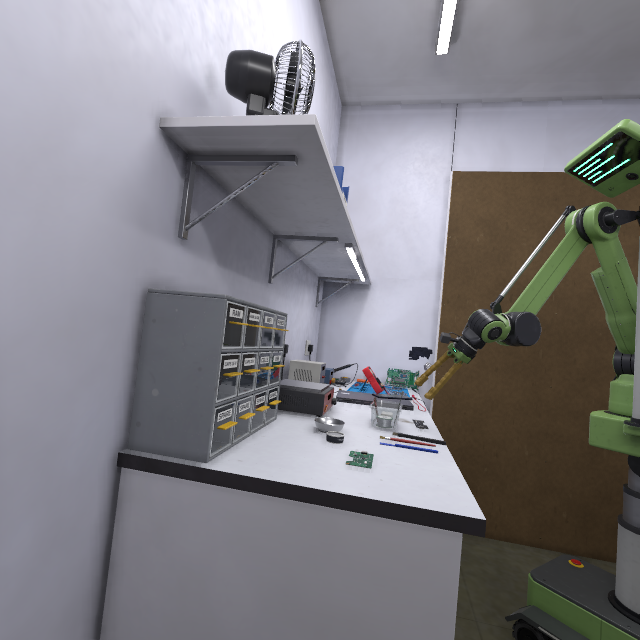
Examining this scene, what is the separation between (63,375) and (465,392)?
6.519 ft

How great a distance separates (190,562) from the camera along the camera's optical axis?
0.626 meters

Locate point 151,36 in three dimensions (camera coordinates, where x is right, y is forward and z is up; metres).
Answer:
(-0.297, 0.655, 0.500)

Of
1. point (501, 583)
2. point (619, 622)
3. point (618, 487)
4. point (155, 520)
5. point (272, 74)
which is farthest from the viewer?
point (618, 487)

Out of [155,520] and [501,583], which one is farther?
[501,583]

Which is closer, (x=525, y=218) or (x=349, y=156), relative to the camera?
(x=525, y=218)

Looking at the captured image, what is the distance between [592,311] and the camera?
200.0 cm

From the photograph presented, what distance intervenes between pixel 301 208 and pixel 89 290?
631 mm

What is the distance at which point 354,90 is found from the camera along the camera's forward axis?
224.7 centimetres

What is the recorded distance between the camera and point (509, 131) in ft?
7.203

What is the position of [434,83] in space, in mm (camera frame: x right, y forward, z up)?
(653, 2119, 1349)

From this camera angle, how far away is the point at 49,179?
1.616ft

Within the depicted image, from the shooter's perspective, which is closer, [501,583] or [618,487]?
[501,583]

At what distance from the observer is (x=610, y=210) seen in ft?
3.743

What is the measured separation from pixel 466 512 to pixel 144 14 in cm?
96.7

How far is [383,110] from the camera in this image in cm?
235.2

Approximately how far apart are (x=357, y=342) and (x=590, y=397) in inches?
50.21

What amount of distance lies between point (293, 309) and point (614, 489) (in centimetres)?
190.1

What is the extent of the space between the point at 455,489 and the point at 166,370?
1.828ft

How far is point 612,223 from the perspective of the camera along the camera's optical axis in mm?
1117

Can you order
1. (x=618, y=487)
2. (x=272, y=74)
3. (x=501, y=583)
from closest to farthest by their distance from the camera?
1. (x=272, y=74)
2. (x=501, y=583)
3. (x=618, y=487)

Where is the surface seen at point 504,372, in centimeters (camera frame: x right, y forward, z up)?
(102.5, 206.3, -29.2)

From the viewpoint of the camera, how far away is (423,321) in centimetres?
221.6
